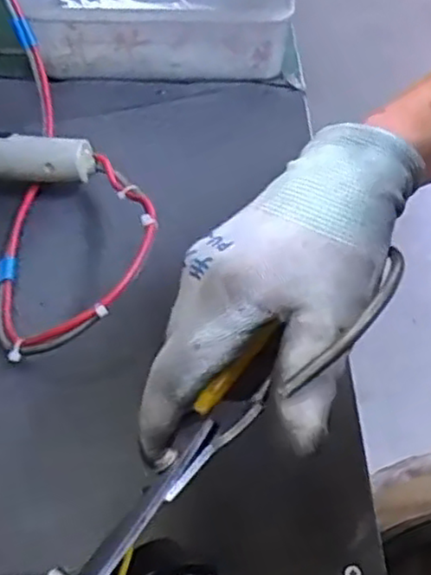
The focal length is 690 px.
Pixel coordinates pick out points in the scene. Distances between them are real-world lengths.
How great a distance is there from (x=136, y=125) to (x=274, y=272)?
1.180 feet

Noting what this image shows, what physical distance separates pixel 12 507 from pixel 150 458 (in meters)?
0.10

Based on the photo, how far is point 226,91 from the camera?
60.8cm

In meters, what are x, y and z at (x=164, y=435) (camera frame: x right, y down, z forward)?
(-0.019, 0.060, 0.295)

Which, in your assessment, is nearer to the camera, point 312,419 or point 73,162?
point 312,419

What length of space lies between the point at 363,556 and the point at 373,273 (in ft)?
0.47

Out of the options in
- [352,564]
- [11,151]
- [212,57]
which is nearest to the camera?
[352,564]

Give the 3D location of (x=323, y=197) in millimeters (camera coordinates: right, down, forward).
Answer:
(45, -37, 281)

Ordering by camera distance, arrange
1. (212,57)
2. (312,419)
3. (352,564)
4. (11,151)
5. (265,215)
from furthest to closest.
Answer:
(212,57)
(11,151)
(352,564)
(265,215)
(312,419)

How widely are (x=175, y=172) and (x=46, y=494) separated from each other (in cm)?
31.3

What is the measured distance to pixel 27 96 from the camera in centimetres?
62.3

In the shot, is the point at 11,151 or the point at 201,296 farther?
the point at 11,151

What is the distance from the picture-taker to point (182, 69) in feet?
1.99

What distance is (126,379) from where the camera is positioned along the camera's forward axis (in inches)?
15.98

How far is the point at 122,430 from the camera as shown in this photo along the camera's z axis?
38.8 centimetres

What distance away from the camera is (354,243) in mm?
272

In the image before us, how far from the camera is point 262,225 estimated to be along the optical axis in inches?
11.13

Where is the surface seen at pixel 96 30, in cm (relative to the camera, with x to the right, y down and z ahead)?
(-9.4, -21.1, 58.4)

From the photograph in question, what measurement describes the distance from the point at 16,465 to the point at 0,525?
3.0 centimetres

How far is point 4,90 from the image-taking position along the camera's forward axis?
0.62 m

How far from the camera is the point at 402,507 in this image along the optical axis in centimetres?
39.7

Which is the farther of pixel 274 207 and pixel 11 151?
pixel 11 151

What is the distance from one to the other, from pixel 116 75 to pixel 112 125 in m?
0.06
